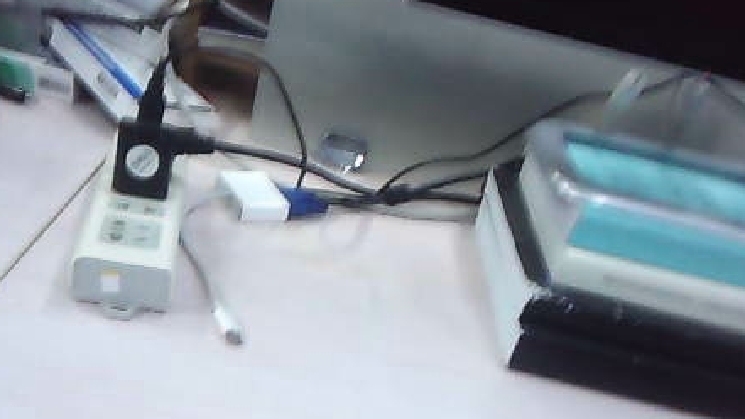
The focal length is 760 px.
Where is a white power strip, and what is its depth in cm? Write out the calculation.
Position in the image: (127, 247)
Endpoints: (82, 229), (177, 244)
Apparent size = sqrt((177 - 82)^2 + (244 - 229)^2) = 96 px
Physical size ≈ 5.5 cm
Distance = focal length * physical size / apparent size = 760 * 5.5 / 96 = 43.5 cm
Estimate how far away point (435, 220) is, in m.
0.649
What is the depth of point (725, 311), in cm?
48.4
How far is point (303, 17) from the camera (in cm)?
65.3
